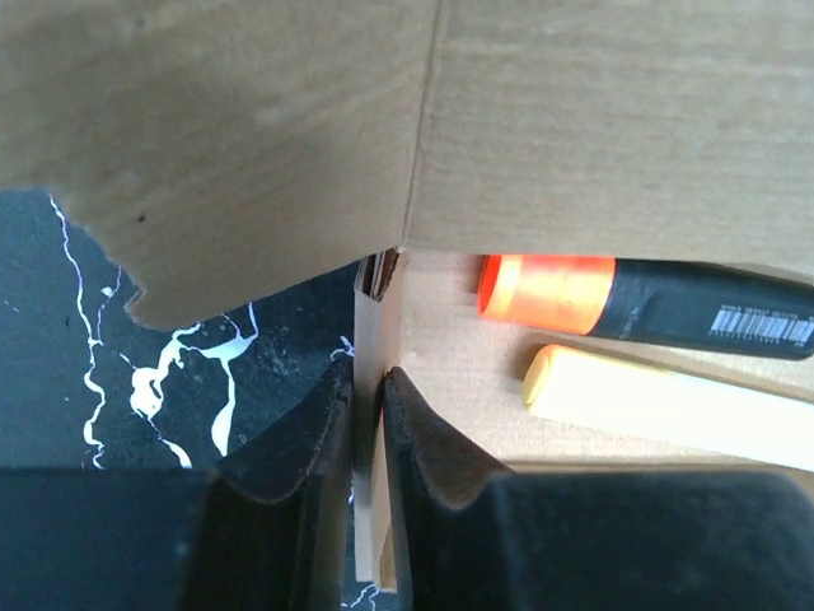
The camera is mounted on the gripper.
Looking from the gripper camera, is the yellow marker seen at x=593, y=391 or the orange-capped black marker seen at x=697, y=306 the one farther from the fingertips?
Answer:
orange-capped black marker
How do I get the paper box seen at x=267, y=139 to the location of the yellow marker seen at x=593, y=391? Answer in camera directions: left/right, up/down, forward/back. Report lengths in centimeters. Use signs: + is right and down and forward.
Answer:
[8.2, 4.9, 9.0]
